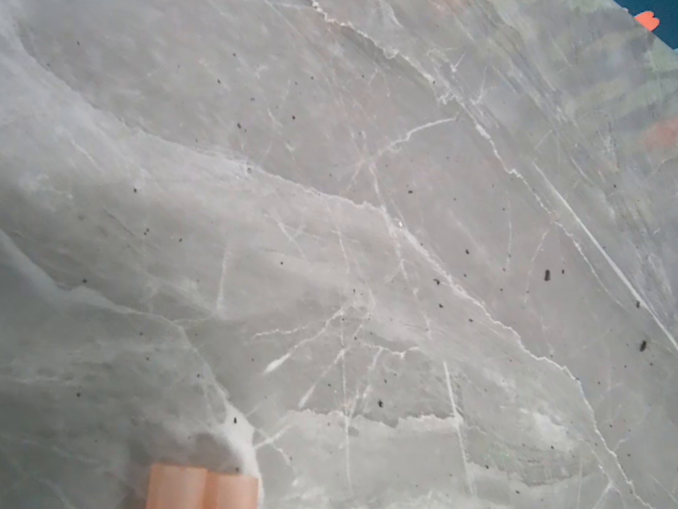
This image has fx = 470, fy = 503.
Is the spot at (542, 343) nearer to the point the photo was taken from than the spot at (125, 369)?
Options: Yes | No
No
distance camera the spot at (90, 444)
Options: 11.2 centimeters | 5.2 centimeters | 2.4 centimeters | 1.1 centimeters
11.2 centimeters
How far into the scene is the spot at (510, 211), counting from the camera?
Options: 46.9 centimeters | 15.0 centimeters | 26.5 centimeters
26.5 centimeters
is the spot at (430, 197) closer than 50 centimeters to the camera
Options: No | Yes
Yes
